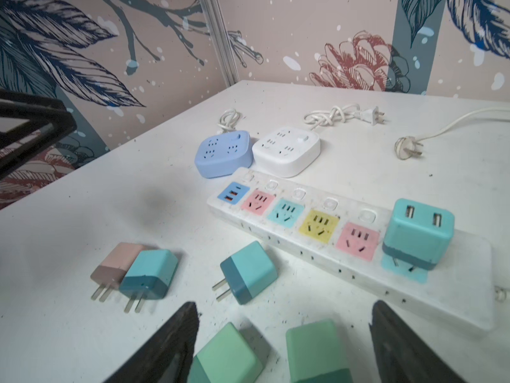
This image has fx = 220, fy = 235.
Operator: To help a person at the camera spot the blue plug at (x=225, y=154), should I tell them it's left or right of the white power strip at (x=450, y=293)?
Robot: Left.
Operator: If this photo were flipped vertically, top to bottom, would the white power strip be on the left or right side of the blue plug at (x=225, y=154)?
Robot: Right.
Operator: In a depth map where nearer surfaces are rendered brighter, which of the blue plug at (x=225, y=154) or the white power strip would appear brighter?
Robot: The white power strip.
